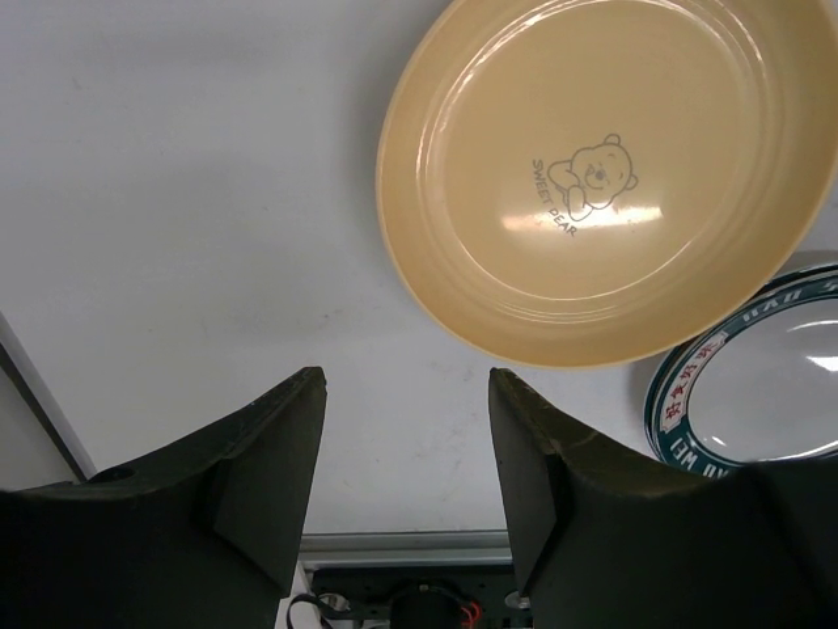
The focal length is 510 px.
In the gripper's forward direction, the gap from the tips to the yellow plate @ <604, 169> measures 123mm.
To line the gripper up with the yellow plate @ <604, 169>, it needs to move 91mm to the right.
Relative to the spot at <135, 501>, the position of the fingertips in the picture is higher.
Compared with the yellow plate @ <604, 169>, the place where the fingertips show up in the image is lower.
